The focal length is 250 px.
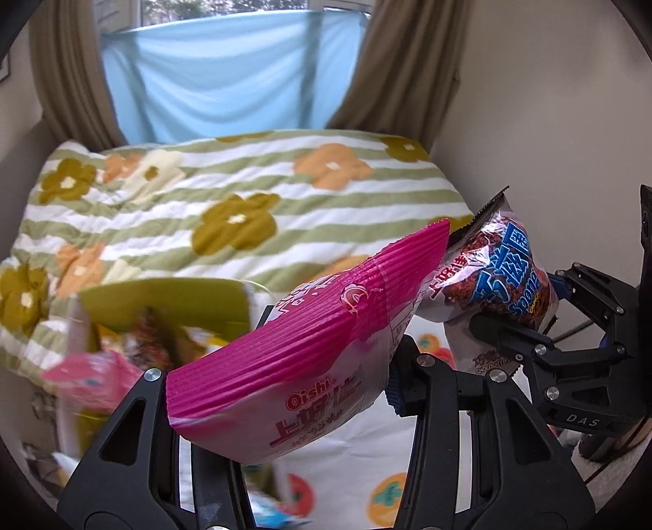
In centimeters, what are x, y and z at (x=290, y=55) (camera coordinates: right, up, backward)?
(-17.4, 96.4, -95.5)

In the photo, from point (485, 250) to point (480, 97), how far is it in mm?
1088

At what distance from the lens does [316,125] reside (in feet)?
4.131

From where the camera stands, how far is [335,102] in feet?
3.798

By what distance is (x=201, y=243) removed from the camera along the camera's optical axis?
658 millimetres

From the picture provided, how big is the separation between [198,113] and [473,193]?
143.8cm

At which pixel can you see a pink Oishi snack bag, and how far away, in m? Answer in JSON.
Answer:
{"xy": [309, 338], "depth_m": 0.062}

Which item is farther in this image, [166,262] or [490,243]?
[166,262]

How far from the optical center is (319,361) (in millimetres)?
61

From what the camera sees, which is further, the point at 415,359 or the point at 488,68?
the point at 488,68

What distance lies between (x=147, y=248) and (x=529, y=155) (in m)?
1.309

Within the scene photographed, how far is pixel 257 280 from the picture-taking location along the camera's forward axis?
1.973ft

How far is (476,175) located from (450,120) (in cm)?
33.1

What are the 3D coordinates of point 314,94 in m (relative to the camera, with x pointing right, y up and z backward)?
(-0.062, 0.829, -1.150)

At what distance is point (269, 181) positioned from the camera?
2.777 ft

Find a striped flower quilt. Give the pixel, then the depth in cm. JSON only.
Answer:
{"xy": [244, 204], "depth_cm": 77.0}

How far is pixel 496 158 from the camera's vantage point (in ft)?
2.604

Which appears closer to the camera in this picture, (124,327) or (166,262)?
(124,327)

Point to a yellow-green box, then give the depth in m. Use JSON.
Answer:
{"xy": [163, 301], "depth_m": 0.253}

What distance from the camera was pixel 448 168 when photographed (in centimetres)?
109.9
